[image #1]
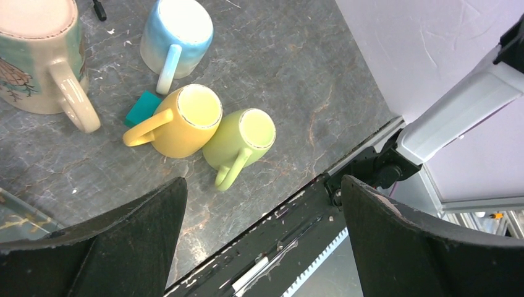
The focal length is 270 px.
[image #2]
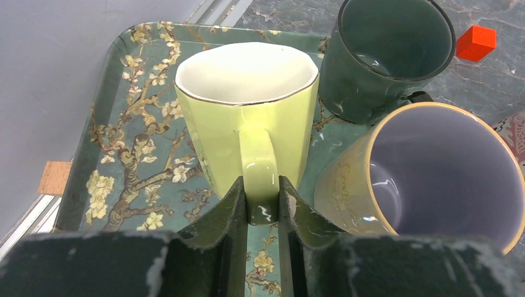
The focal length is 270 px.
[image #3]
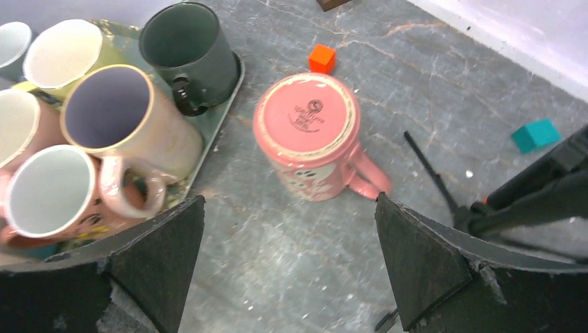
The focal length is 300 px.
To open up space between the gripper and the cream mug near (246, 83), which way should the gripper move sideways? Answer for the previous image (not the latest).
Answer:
right
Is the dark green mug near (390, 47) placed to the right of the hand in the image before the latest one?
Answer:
yes
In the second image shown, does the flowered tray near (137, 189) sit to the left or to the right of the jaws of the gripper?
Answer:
left
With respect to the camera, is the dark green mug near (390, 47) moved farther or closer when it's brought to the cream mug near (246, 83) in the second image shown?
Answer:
closer
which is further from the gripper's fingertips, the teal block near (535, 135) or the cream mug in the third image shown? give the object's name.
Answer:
the teal block
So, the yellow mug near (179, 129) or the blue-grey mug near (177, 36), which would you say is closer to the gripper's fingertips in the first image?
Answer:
the yellow mug
